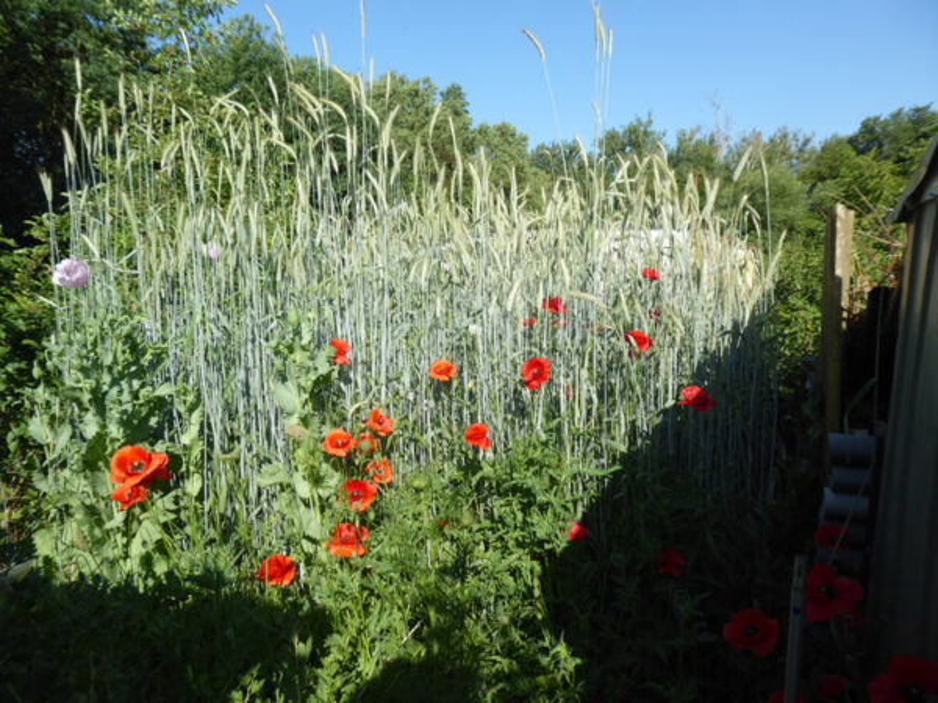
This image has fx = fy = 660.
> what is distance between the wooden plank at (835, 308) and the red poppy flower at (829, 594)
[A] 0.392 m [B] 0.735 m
B
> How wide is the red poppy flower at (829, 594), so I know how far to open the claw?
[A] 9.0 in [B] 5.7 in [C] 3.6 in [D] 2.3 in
C
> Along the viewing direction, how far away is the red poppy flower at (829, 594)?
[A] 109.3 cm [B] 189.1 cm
A
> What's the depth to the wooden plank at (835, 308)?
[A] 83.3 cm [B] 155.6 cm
B
